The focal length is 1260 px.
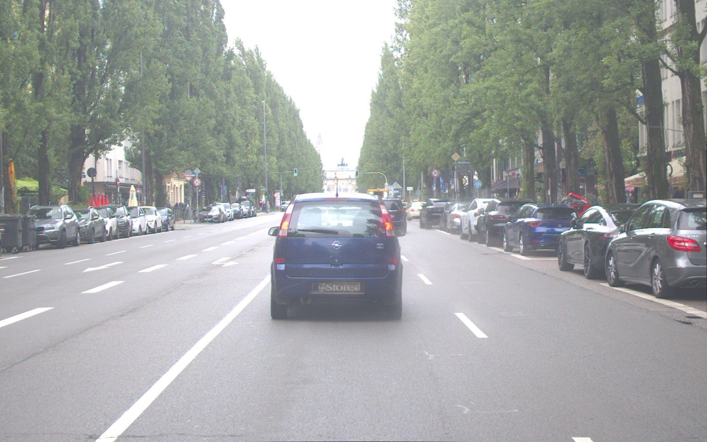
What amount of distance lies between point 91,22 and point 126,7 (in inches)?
235

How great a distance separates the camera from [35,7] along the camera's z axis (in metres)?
61.9

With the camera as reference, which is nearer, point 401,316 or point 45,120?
point 401,316

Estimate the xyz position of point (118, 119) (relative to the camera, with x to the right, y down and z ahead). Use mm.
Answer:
(-13984, -5780, 75972)

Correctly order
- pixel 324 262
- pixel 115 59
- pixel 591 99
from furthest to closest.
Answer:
pixel 115 59 → pixel 591 99 → pixel 324 262

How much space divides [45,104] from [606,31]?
97.1ft

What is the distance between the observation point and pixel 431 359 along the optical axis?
12.3 meters

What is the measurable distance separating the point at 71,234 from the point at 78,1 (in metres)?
27.0

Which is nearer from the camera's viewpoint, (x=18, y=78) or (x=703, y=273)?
(x=703, y=273)

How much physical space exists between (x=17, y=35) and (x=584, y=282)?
1691 inches

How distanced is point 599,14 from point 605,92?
3.57 metres

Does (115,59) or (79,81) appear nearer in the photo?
(79,81)

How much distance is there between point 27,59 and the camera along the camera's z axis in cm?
5532

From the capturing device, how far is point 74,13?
232ft

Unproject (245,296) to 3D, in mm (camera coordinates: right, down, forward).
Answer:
(-1669, 1258, 19925)

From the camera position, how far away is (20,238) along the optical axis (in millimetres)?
43470

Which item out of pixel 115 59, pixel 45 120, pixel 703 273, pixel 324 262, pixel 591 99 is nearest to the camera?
pixel 324 262

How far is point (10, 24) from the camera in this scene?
53.3 metres

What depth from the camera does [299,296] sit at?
1510cm

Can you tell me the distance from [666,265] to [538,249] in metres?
15.0

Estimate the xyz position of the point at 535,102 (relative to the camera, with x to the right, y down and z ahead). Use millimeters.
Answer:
(8172, -5011, 55765)

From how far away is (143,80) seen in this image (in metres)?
76.1

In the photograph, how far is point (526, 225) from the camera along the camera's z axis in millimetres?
36001
